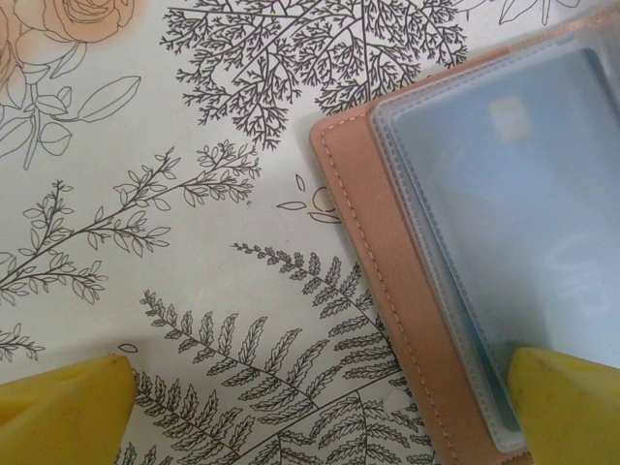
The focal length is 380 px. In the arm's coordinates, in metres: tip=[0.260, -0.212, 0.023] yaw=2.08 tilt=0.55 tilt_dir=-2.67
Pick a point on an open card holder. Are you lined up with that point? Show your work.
Open card holder: pixel (383, 291)
Spot straight below the gripper: (319, 362)
Gap right in the picture ~ 0.017 m
Gap up in the picture ~ 0.019 m
Picture right, in the arm's axes = (cos(yaw), sin(yaw)) = (cos(2.08), sin(2.08)) = (-0.487, 0.873)
Picture up, in the arm's axes = (-sin(yaw), cos(yaw)) = (-0.873, -0.487)
Move = gap right * picture right + gap up * picture up = 0.017 * (-0.487, 0.873) + 0.019 * (-0.873, -0.487) = (-0.025, 0.006) m
Goal = tip + move = (0.260, -0.212) + (-0.025, 0.006) = (0.235, -0.206) m
Length of the move = sqrt((-0.025)**2 + 0.006**2) = 0.026 m
Lined up (within 0.02 m)? 0.026 >= 0.02, so no
